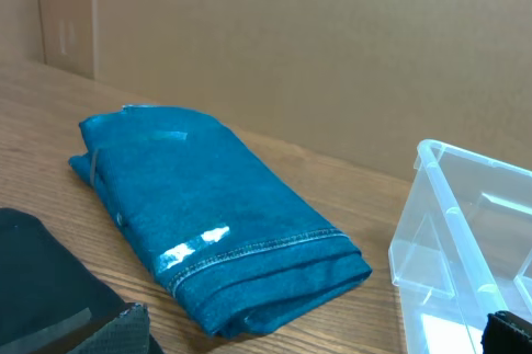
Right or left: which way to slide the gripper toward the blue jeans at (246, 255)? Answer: left
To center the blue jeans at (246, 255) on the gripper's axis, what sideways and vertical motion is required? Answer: left: 6 cm; down: 10 cm
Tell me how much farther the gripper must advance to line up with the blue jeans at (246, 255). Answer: 17 cm
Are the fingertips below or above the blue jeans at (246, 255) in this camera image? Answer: below
